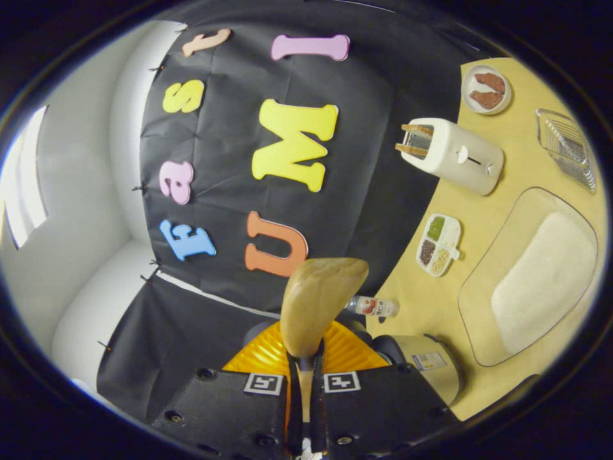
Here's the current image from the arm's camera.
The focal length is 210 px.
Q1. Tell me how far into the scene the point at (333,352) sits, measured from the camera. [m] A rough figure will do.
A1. 0.09 m

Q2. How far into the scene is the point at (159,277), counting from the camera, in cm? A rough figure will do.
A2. 96 cm

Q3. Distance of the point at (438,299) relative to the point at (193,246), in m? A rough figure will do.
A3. 1.03 m

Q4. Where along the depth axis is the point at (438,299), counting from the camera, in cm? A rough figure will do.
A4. 40 cm

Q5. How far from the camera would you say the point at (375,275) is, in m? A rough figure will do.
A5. 0.81 m

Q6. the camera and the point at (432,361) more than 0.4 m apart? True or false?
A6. false

